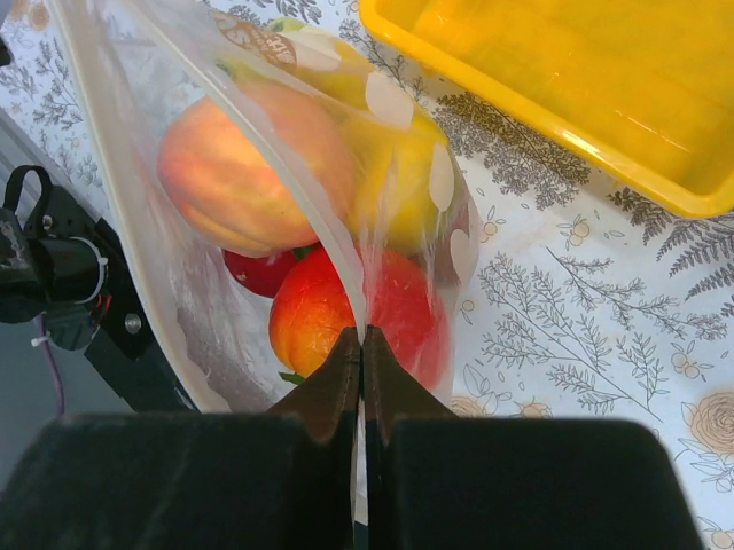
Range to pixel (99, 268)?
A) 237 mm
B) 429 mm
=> B
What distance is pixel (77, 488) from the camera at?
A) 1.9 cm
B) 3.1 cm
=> B
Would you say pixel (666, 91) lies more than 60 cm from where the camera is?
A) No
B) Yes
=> A
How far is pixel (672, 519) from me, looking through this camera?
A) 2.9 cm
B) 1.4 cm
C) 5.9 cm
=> A
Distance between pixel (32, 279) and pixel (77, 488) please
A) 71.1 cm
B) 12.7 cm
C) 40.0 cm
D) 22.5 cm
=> C
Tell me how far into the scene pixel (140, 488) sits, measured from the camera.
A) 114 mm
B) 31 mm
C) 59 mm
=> B
